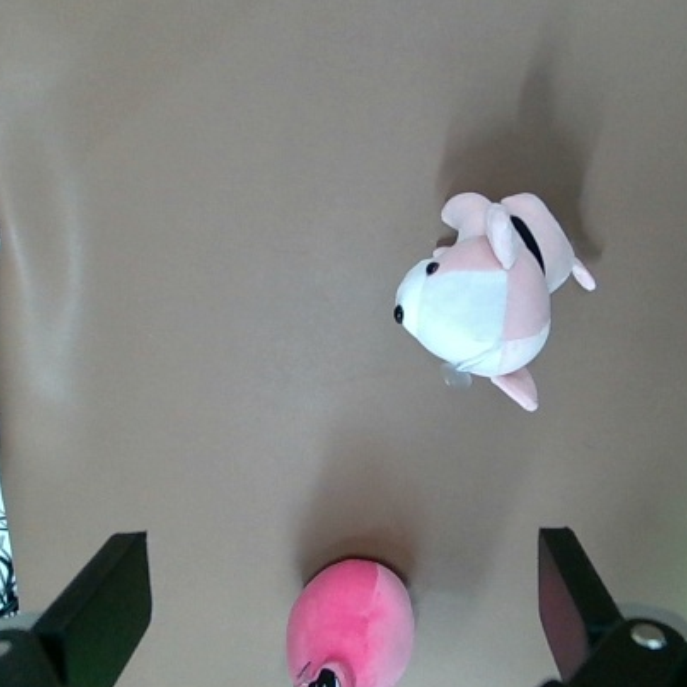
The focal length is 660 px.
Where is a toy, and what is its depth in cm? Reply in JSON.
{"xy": [350, 629], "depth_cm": 73.0}
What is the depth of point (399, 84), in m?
0.543
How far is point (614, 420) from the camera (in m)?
0.683
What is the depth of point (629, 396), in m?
0.667
